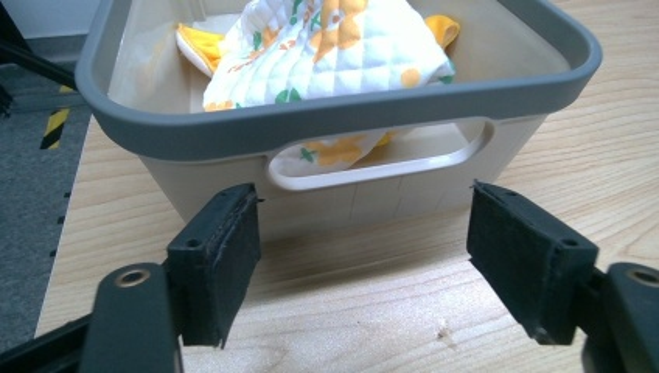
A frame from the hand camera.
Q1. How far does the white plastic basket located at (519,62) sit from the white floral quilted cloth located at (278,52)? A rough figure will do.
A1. It comes to 5 inches.

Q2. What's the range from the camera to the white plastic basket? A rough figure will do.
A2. Its depth is about 7 inches.

